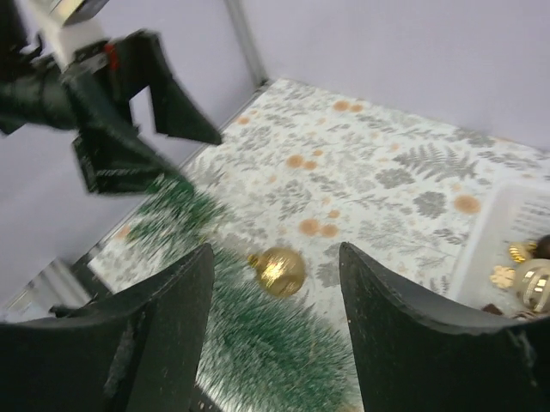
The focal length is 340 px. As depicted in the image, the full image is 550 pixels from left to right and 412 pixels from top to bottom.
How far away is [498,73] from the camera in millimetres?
581

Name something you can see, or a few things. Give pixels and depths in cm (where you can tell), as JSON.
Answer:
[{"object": "bauble", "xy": [277, 270], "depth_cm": 23.6}, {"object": "tree", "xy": [259, 352]}]

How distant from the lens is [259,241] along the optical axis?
0.671m

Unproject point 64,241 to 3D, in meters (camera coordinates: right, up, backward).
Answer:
(-0.502, -0.075, -0.781)

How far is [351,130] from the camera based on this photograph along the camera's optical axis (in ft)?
2.563

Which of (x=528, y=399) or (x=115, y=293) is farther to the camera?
(x=115, y=293)

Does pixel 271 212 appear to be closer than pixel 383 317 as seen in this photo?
No

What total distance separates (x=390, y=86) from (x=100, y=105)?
0.667 meters

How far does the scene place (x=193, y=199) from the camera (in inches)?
9.51

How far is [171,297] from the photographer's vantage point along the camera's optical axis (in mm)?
91

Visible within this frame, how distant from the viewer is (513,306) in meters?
0.489

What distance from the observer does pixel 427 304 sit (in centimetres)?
8.0

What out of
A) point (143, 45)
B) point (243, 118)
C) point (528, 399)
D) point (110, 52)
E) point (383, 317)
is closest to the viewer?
point (528, 399)

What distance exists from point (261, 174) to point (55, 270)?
1.706ft

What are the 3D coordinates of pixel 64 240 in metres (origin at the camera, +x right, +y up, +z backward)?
(-0.501, -0.073, -0.780)

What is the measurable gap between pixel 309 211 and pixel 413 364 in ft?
2.024

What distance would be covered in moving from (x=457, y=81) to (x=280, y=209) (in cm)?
42.3

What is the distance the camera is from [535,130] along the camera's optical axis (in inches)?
24.14
